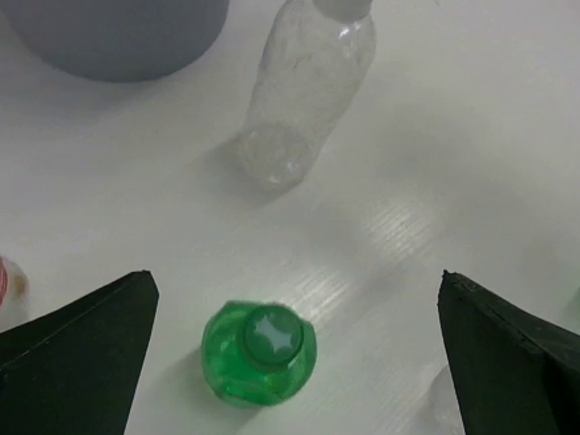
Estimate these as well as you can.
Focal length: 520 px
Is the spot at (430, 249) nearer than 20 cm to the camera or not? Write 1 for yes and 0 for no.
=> 0
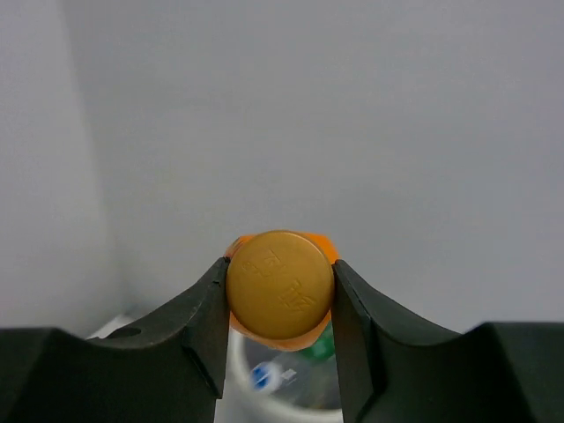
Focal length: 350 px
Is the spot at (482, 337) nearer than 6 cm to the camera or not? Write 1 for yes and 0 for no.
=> 1
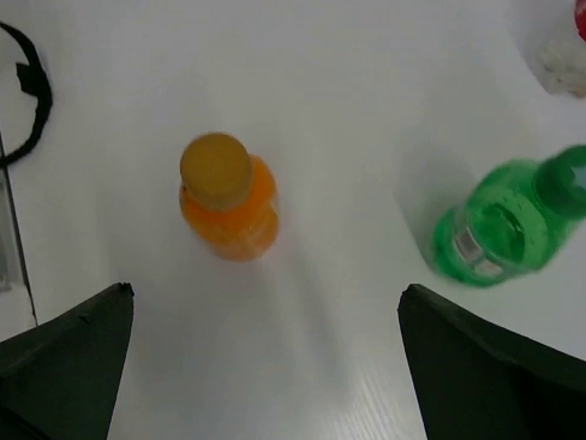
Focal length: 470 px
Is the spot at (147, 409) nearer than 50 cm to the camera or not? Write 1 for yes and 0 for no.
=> 1
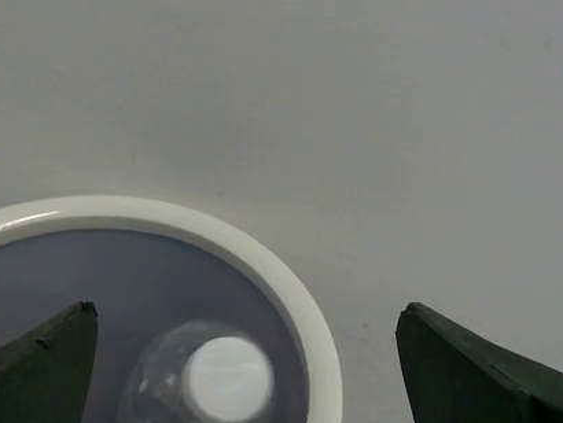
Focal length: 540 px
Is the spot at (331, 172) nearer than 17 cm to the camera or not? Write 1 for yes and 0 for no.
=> 0
